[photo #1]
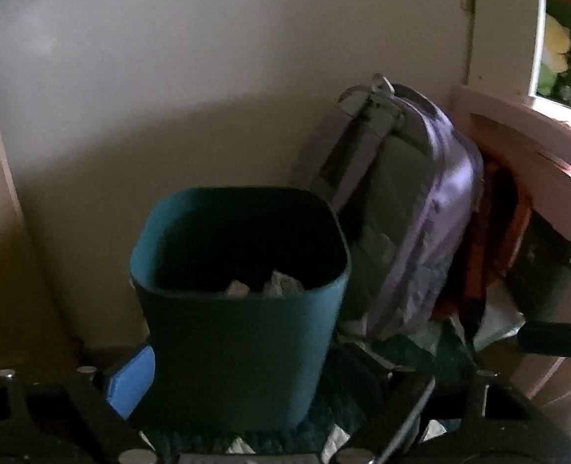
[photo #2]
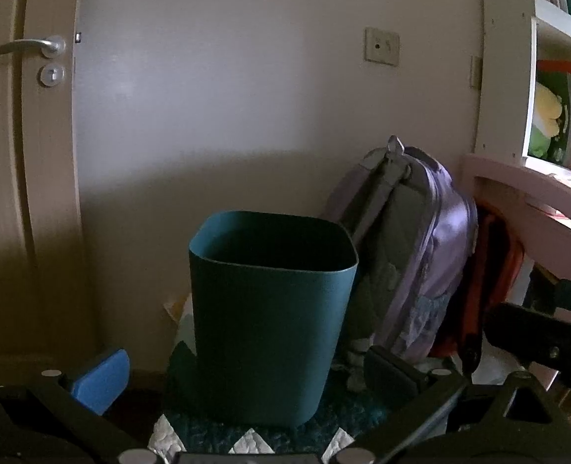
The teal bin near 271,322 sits 0.45m from the camera.
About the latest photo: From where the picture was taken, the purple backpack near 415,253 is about 0.61m away.
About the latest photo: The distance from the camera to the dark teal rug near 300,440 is 0.52m.
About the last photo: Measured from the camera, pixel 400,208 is 0.64m away.
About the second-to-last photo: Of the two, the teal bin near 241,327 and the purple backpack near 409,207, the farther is the purple backpack.
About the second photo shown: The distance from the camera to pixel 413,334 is 0.65m.
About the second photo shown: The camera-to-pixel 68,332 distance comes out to 0.82m.
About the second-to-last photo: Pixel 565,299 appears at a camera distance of 0.47m.
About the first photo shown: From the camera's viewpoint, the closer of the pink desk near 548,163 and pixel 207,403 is pixel 207,403.
